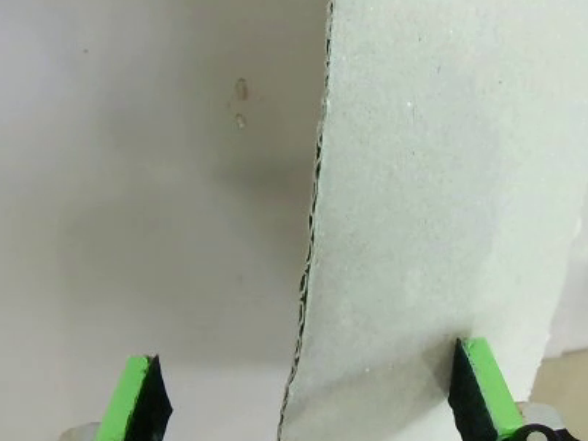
**Question:** Judge whether the surface at x=66, y=142 lies more than 9 cm away from the camera.
[A] No [B] Yes
**Answer:** [B] Yes

**Question:** How much is the distance from the surface at x=415, y=173 to the surface at x=66, y=142?
[A] 76.3 cm [B] 35.5 cm [C] 163.7 cm [D] 16.6 cm
**Answer:** [D] 16.6 cm

**Question:** From the camera, how far is the surface at x=31, y=158?
[A] 22.0 cm [B] 34.7 cm
**Answer:** [A] 22.0 cm

**Question:** Now determine: the surface at x=251, y=98 or the surface at x=496, y=295, which is farther from the camera?
[A] the surface at x=496, y=295 [B] the surface at x=251, y=98
**Answer:** [B] the surface at x=251, y=98

**Question:** Can you measure the surface at x=31, y=158 to the surface at x=251, y=98?
[A] 4.2 cm [B] 6.7 cm [C] 10.6 cm
**Answer:** [C] 10.6 cm

**Question:** For this image, determine the depth of the surface at x=492, y=146.
[A] 13.3 cm [B] 7.2 cm [C] 3.9 cm
**Answer:** [A] 13.3 cm

**Question:** Range to the surface at x=415, y=173?
[A] 12.6 cm [B] 8.9 cm
**Answer:** [A] 12.6 cm

